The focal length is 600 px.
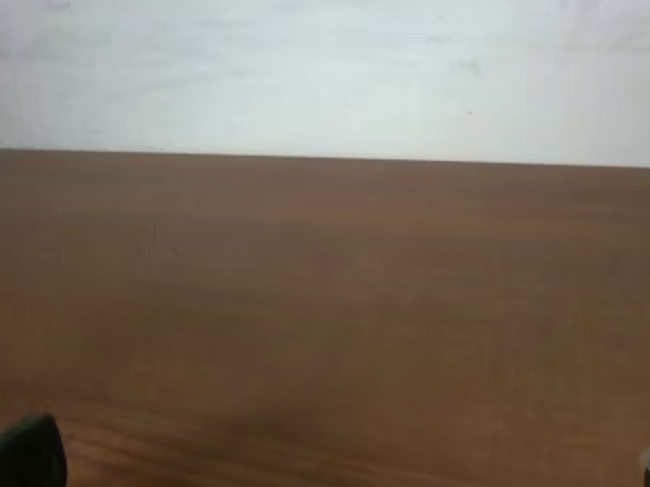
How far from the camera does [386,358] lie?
1.209ft

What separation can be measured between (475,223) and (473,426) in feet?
0.739

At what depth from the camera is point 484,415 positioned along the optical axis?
320 mm

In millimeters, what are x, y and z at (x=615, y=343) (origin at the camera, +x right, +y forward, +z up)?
(177, 356, -61)

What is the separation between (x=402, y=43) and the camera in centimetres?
57.5

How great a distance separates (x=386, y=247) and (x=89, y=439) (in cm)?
25.2

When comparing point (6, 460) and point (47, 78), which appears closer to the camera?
point (6, 460)

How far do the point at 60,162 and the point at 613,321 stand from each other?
639 millimetres

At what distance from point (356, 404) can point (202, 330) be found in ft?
0.425

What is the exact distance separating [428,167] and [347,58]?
0.138 metres

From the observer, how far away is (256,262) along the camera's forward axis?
0.486 m

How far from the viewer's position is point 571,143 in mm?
573

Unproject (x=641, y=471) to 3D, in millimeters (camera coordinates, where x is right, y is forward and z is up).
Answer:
(151, 278, -109)

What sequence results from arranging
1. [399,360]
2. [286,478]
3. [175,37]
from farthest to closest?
[175,37] > [399,360] > [286,478]

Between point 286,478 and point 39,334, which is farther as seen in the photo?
point 39,334

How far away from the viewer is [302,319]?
0.413m

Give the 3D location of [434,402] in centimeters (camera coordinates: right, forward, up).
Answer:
(6.1, 33.3, -8.9)

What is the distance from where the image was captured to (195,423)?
342 mm

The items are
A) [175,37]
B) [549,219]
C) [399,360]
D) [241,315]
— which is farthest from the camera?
[175,37]

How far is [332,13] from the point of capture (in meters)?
0.583

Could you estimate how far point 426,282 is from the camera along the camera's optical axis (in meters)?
0.436

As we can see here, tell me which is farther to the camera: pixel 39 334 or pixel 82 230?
pixel 82 230

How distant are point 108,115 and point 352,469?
0.572 metres
